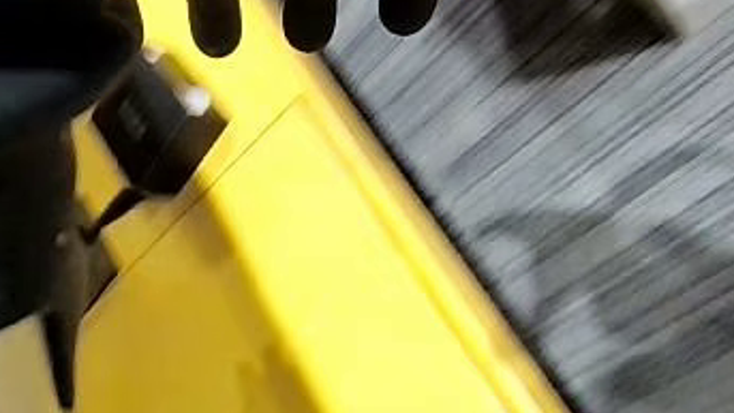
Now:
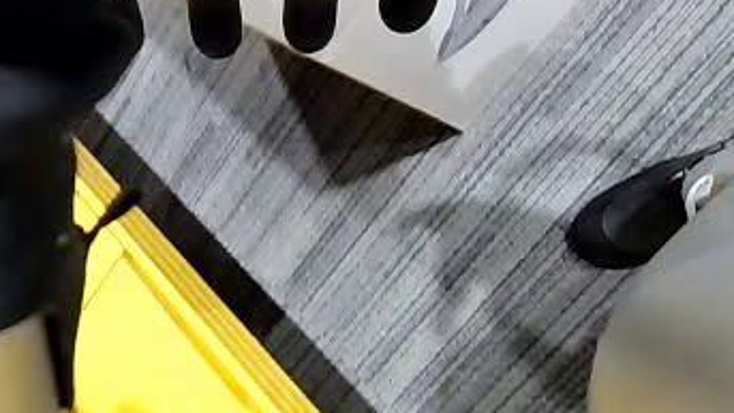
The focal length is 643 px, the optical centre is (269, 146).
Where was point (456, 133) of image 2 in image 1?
[680, 37]
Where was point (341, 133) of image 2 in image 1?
[539, 25]
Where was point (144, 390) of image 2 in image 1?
[306, 223]
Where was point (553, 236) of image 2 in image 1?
out of view
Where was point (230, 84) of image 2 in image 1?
out of view
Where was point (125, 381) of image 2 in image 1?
[289, 212]
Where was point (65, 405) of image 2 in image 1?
on the gripper
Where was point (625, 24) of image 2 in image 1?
out of view
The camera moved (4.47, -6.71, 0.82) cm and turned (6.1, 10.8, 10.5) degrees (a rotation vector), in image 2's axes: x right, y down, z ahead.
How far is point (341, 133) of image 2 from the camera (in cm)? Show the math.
In image 1: (539, 25)
Lens distortion: small
With the camera's turn undone = (539, 25) rotated by (-6.1, -10.8, -10.5) degrees = (385, 66)
Parallax in y = 66 - 133 = -67 px
Pixels from centre = 66 - 146 = -80 px
Depth = (focal length · move down - pixels from centre · move ahead) / parallax = (643 · (-6.71) - (-80) · 0.82) / (-67) = (-4314.53 - (-65.6)) / (-67) = -4248.93 / (-67) = 63.4 cm
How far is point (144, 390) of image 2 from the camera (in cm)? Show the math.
In image 1: (306, 223)
Lens distortion: small
With the camera's turn undone = (306, 223) rotated by (-6.1, -10.8, -10.5) degrees = (205, 297)
Parallax in y = 297 - 390 = -93 px
Pixels from centre = 297 - 146 = 151 px
Depth = (focal length · move down - pixels from centre · move ahead) / parallax = (643 · (-6.71) - 151 · 0.82) / (-93) = (-4314.53 - 123.82) / (-93) = -4438.35 / (-93) = 47.7 cm
